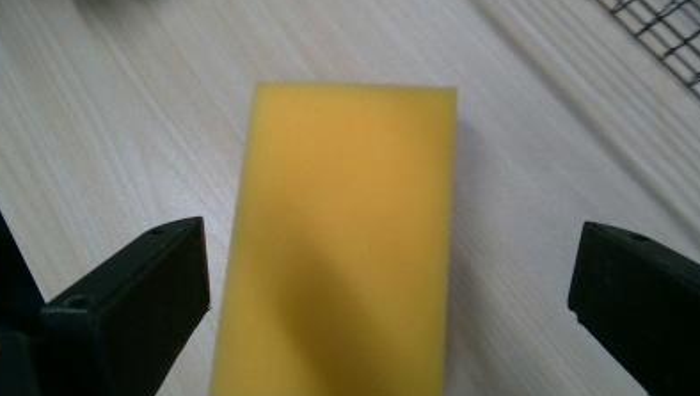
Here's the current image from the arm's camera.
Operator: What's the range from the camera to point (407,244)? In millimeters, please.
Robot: Around 117 mm.
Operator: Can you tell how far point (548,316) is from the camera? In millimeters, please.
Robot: Around 136 mm.
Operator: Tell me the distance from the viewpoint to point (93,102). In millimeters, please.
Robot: Around 178 mm.
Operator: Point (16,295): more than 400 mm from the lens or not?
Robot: No.
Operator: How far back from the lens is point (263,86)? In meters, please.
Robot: Around 0.133 m.
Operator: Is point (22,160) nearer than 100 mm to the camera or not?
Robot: No.
